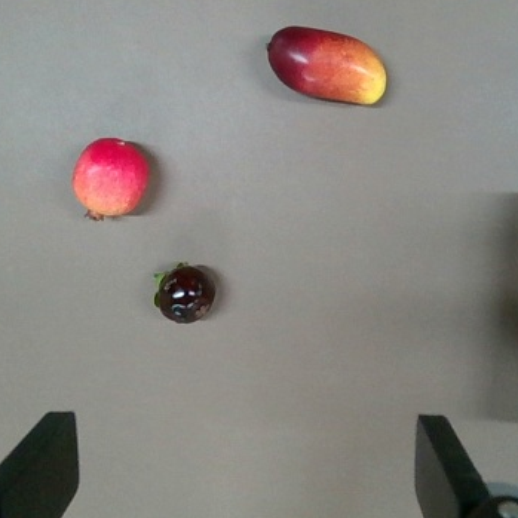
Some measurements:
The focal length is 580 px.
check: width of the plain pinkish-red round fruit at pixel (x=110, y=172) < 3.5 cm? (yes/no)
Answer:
No.
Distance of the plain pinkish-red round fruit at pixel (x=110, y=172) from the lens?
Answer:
The camera is 56.2 cm from the plain pinkish-red round fruit at pixel (x=110, y=172).
